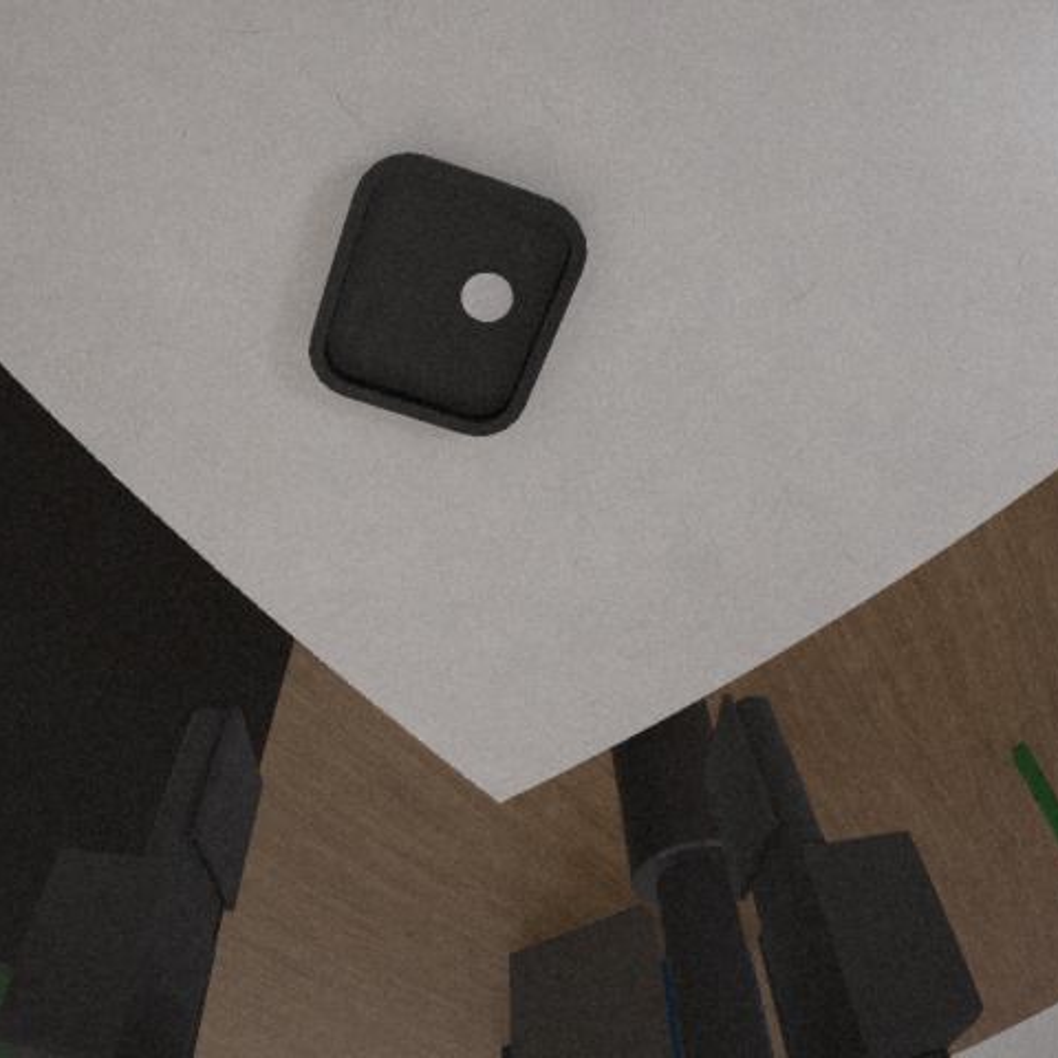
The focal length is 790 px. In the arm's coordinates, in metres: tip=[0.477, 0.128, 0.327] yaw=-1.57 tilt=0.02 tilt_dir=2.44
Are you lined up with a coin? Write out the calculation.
Coin: at (486, 296)
Going straight down, the gripper lands at: (480, 335)
Error right in the picture ~ 0.003 m
Error up in the picture ~ 0.018 m
Picture right, in the arm's axes = (cos(yaw), sin(yaw)) = (cos(-1.57), sin(-1.57)) = (0.001, -1.000)
Picture up, in the arm's axes = (-sin(yaw), cos(yaw)) = (1.000, 0.001)
Move = error right * picture right + error up * picture up = 0.003 * (0.001, -1.000) + 0.018 * (1.000, 0.001) = (0.018, -0.003) m
Goal = tip + move = (0.477, 0.128) + (0.018, -0.003) = (0.495, 0.125) m
Distance to move = sqrt(0.018**2 + (-0.003)**2) = 0.018 m
Lined up (within 0.02 m)? 0.018 < 0.02, so yes
